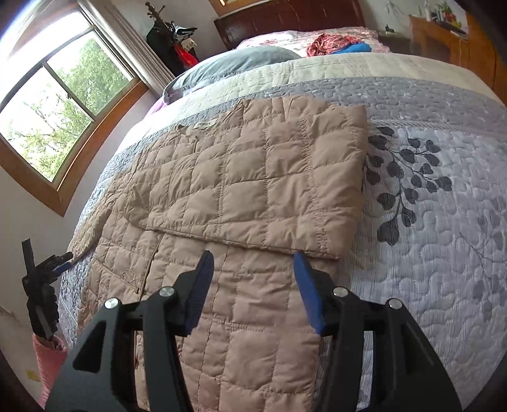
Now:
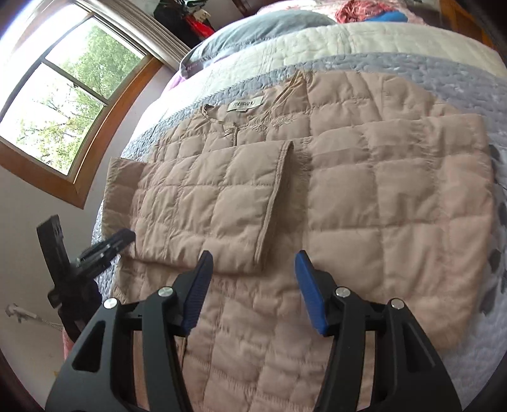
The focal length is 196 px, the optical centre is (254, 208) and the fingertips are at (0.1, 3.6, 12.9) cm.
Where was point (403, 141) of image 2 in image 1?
[287, 132]
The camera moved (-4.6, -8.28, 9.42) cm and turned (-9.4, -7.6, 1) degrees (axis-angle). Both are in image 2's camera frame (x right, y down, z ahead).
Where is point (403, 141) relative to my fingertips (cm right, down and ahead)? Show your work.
Same point in image 1: (287, 132)
Lens distortion: too large to triangulate
Depth: about 11.6 cm
Right of the camera: about 11.9 cm
Down from the camera: about -5.4 cm
From the fingertips = (right, down, depth) - fingertips = (11.9, -5.4, 11.6) - (0.1, 3.6, 12.9) = (11.8, -9.0, -1.3) cm
Between the fingers? no
